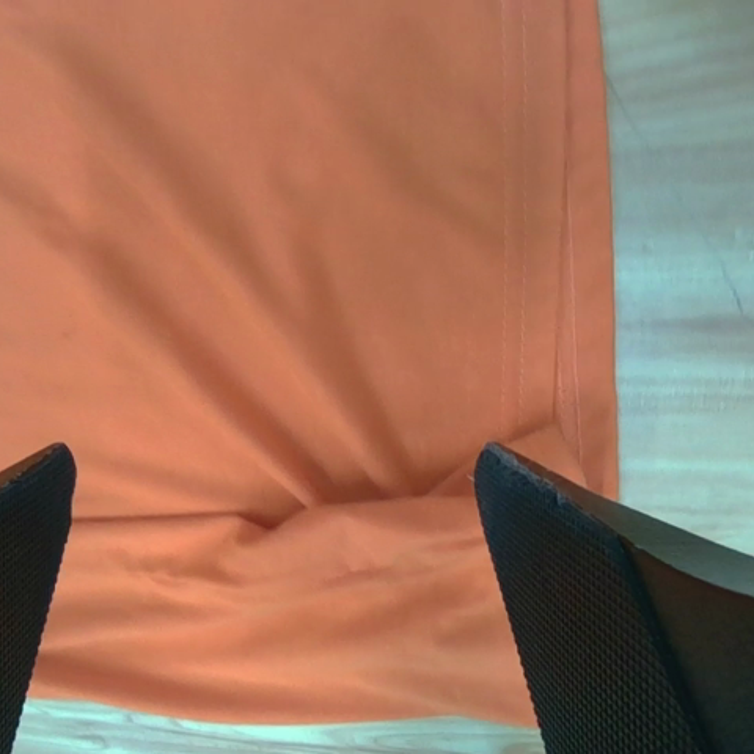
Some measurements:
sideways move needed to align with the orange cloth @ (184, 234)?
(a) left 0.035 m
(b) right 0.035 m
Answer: a
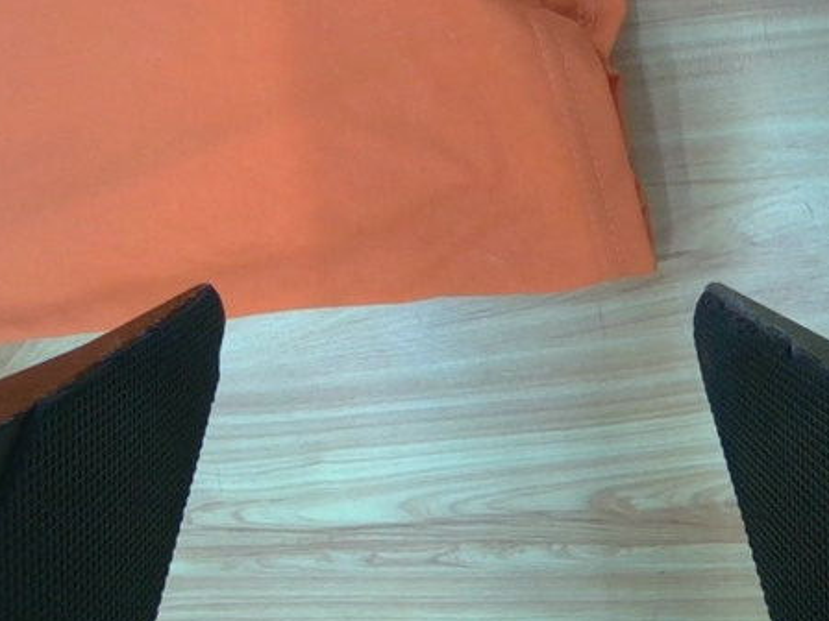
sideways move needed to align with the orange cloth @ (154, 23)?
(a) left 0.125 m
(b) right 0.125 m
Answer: a
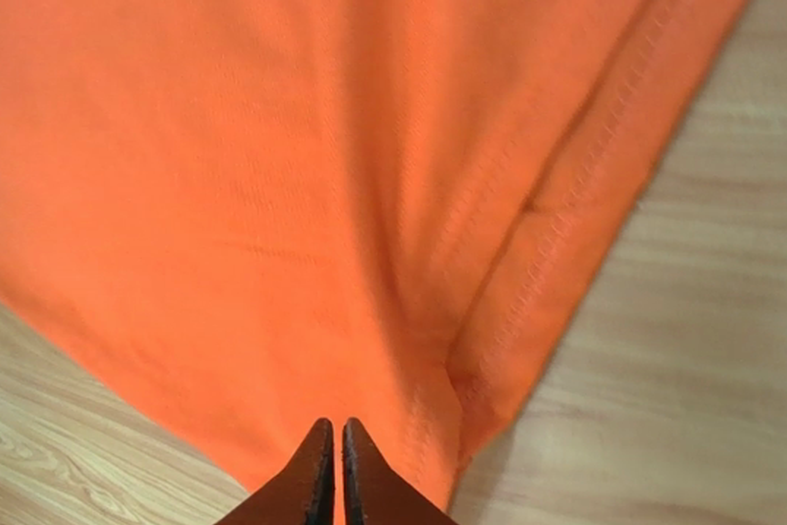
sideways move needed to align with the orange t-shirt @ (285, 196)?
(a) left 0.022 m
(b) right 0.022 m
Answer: a
